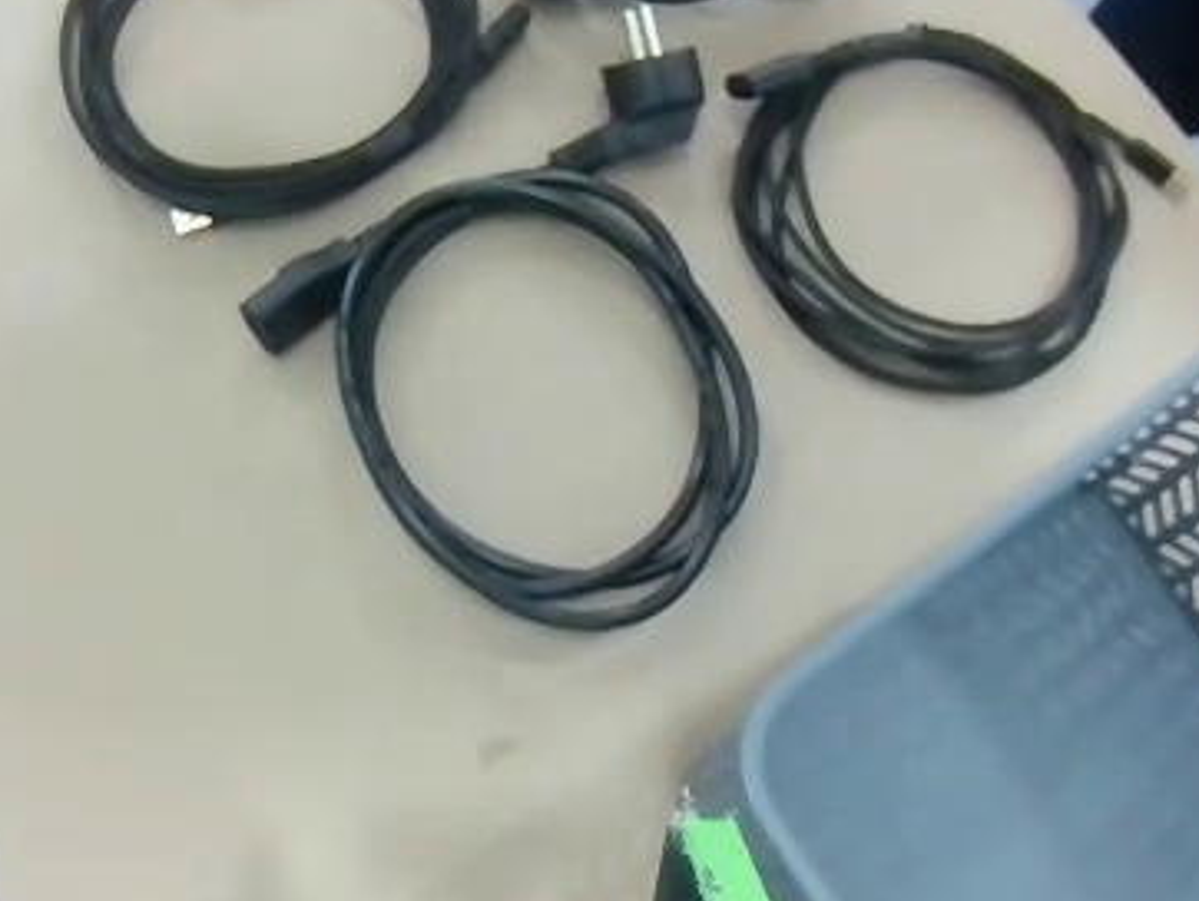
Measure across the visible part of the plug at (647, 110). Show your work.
True size ≈ 3.6 cm
Opposite edges: (605, 88), (690, 133)
Apparent size = √((690 − 605)² + (133 − 88)²) = 96 px
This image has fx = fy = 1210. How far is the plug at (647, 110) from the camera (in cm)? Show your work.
Distance = focal length × true size / apparent size = 1210 × 3.6 / 96 = 45.4 cm
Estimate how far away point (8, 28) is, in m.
0.452
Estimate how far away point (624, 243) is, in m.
0.421
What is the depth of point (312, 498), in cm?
40.2
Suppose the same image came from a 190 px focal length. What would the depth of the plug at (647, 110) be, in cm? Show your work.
Distance = focal length × true size / apparent size = 190 × 3.6 / 96 = 7.1 cm
